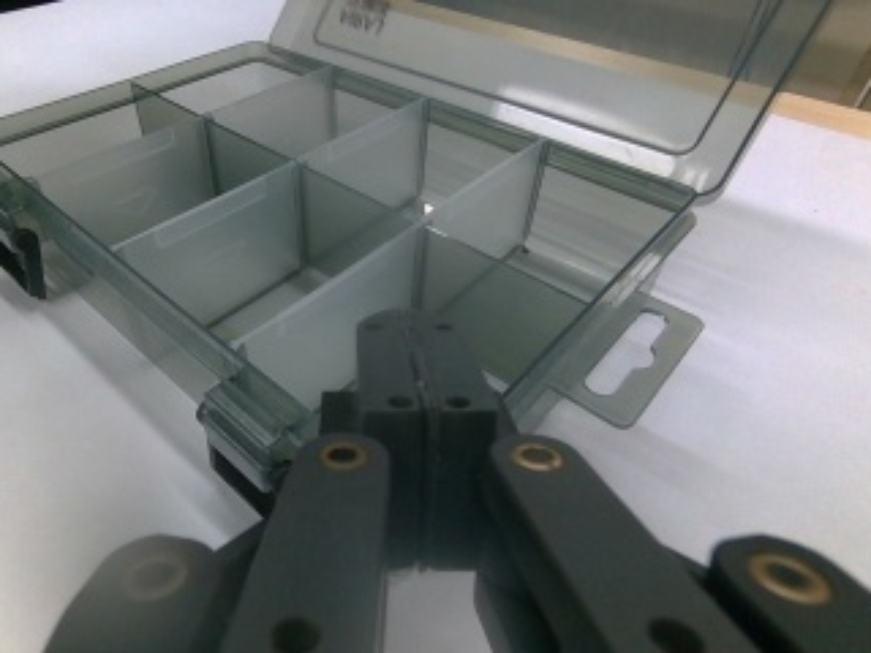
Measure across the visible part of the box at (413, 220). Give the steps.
Real span ≈ 21.2 cm
Endpoints: (32, 292), (736, 160)
Apparent span = √((736 − 32)² + (292 − 160)²) = 716 px
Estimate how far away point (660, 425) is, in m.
0.16
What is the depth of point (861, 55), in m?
1.08
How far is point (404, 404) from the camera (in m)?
0.08
